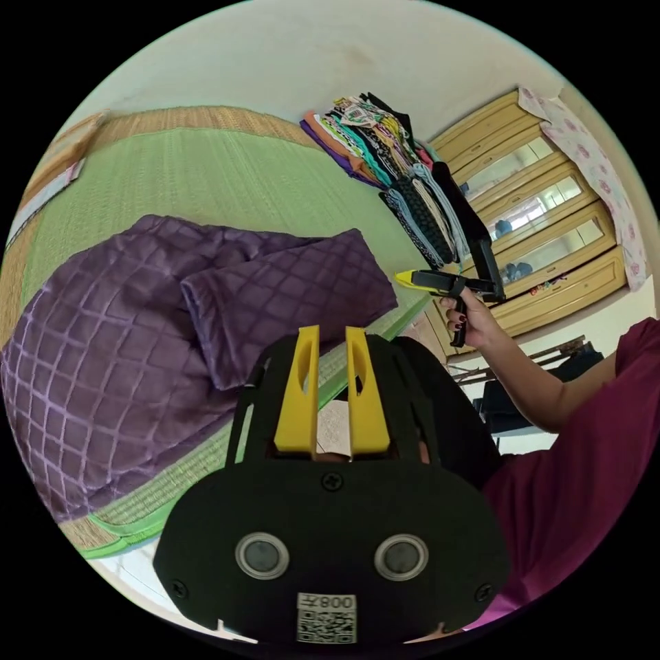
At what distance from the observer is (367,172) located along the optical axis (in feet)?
2.643

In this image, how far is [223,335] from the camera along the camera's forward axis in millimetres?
225

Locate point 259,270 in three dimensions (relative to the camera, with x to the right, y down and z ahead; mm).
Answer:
(-115, -103, 279)

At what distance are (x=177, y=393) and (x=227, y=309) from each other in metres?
0.126

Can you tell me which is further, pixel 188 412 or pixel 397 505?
pixel 188 412

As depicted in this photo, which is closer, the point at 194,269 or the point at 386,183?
the point at 194,269

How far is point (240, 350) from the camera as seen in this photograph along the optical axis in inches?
9.29

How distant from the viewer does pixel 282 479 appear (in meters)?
0.047

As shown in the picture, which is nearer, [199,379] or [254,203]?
[199,379]

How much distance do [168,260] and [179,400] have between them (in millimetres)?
198

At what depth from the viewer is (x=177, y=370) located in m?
0.192

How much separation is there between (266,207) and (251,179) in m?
0.125

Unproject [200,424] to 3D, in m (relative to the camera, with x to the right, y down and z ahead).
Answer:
(-0.167, 0.110, 0.195)

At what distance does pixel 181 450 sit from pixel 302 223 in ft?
1.762

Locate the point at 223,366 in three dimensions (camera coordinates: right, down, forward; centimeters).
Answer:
(-13.7, 3.7, 21.8)

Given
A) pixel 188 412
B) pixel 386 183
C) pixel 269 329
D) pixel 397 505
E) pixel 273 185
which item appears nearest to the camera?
pixel 397 505

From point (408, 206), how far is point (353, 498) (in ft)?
3.718

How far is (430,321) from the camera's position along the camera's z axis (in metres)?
2.319

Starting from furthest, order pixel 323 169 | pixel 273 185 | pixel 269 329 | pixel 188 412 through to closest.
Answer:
pixel 323 169 → pixel 273 185 → pixel 269 329 → pixel 188 412

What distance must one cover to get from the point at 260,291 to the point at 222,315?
2.73 inches

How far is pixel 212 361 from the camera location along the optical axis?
211mm

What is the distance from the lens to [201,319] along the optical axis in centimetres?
20.9

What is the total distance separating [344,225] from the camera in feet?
1.856
